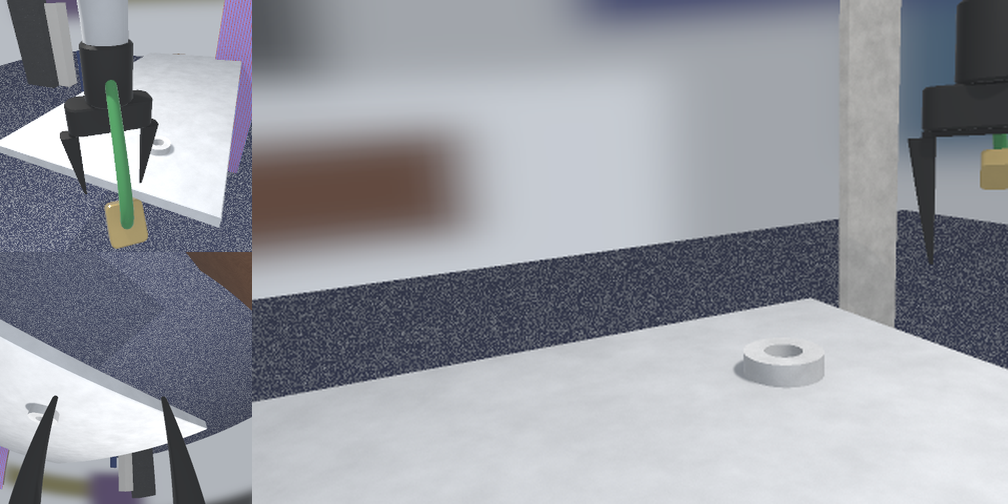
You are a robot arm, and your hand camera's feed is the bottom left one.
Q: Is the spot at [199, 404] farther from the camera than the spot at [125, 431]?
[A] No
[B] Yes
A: B
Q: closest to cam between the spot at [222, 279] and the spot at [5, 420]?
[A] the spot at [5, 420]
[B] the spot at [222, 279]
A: A
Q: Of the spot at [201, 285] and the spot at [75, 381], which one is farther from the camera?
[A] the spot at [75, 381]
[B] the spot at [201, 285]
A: B
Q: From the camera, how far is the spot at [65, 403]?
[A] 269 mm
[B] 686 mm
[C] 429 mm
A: A
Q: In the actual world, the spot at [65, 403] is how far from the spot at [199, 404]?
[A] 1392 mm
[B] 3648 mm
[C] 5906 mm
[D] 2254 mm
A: D
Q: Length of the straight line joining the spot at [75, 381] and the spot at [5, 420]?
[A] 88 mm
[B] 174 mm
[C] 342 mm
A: C
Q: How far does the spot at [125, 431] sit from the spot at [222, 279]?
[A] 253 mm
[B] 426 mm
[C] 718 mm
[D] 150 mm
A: C
